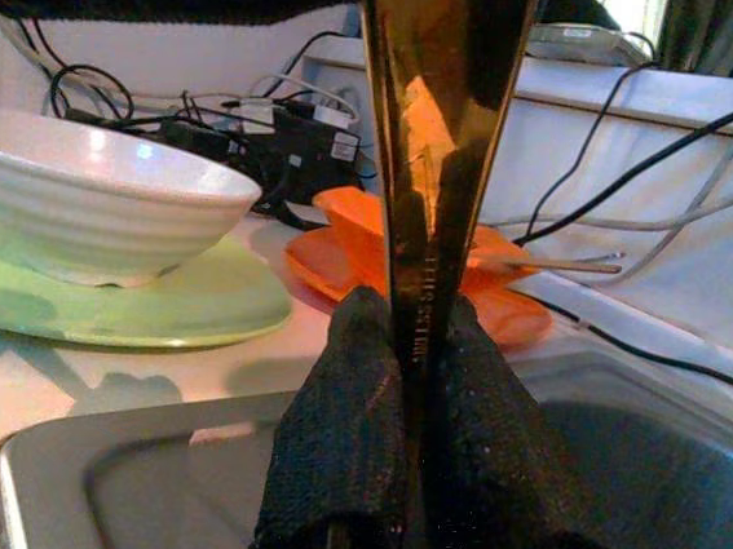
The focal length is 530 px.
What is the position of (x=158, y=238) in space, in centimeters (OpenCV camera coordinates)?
(-9.6, -1.7, 23.7)

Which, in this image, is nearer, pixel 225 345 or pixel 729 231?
pixel 225 345

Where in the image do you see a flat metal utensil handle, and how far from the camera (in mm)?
(431, 220), 69 mm

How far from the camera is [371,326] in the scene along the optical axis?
0.261ft

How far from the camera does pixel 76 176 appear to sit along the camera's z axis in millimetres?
203

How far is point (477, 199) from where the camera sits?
6.9 centimetres

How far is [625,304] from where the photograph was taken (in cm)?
47.9

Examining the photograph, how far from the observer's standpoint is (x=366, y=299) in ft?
0.284

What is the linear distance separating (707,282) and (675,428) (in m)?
0.148

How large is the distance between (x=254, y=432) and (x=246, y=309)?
3.80 inches

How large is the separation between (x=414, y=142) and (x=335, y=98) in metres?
0.735

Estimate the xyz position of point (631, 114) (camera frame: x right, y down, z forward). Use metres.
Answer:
(0.238, -0.144, 0.468)

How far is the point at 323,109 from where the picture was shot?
2.236 ft

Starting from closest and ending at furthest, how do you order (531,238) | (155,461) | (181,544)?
(181,544) < (155,461) < (531,238)

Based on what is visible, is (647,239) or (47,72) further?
(47,72)

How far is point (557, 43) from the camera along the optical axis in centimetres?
47.6

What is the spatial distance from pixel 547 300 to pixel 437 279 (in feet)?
1.559

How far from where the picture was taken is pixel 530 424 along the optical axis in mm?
65
